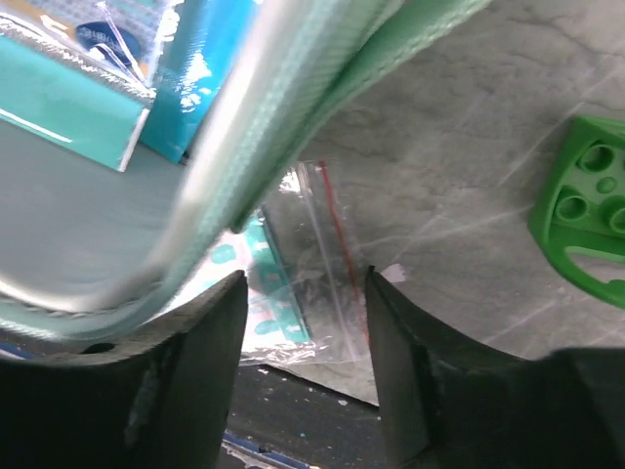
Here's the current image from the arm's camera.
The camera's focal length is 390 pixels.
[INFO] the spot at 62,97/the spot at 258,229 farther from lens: spot at 258,229
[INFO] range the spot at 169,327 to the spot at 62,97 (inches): 3
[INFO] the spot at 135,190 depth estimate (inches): 4
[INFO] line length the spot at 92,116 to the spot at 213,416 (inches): 3
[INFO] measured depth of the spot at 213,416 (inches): 4
